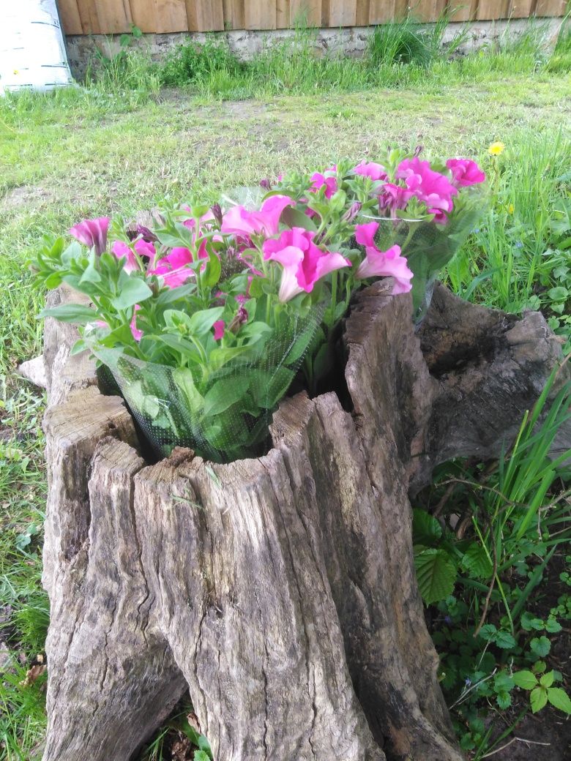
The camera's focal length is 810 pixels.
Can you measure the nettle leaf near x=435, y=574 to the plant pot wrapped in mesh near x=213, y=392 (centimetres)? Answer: 40.0
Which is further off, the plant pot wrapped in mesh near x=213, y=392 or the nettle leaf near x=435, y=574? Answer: nettle leaf
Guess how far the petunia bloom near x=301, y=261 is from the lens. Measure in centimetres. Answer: 63.9
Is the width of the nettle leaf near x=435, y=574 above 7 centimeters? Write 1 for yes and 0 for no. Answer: 0
